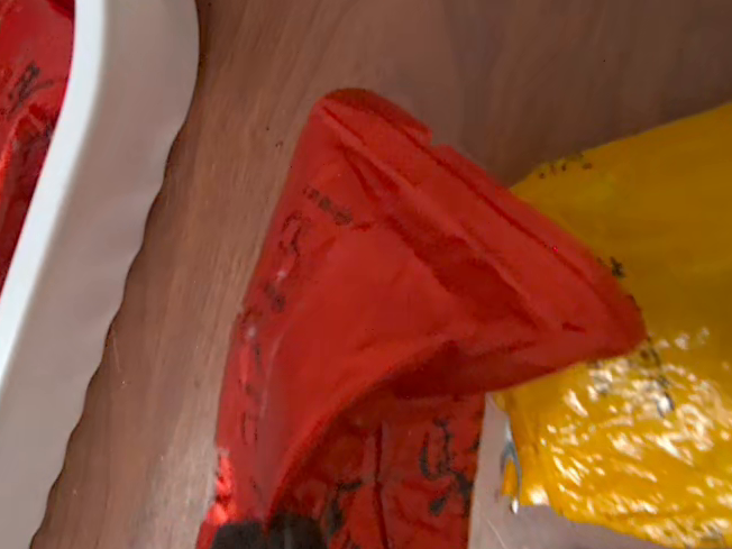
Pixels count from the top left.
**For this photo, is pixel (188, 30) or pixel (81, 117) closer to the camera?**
Pixel (81, 117) is closer.

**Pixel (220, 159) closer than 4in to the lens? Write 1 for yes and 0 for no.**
0

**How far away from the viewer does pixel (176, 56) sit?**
Close to 6.4in.

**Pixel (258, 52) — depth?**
The camera is 7.0in from pixel (258, 52).

